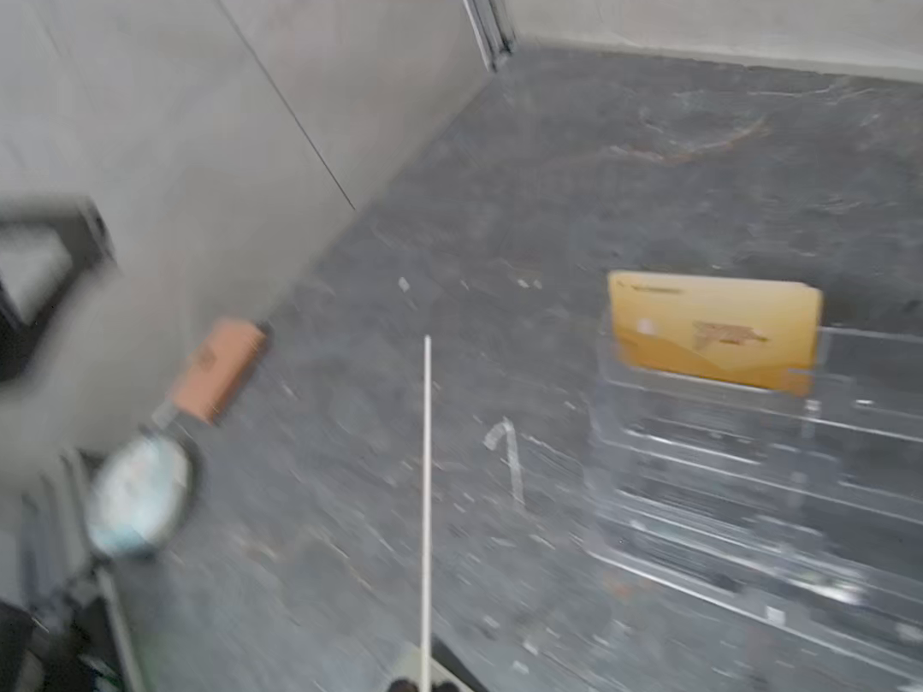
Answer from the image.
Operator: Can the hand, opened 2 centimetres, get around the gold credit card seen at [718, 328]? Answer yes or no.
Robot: no
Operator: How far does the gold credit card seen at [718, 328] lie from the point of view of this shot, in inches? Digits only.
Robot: 10.8
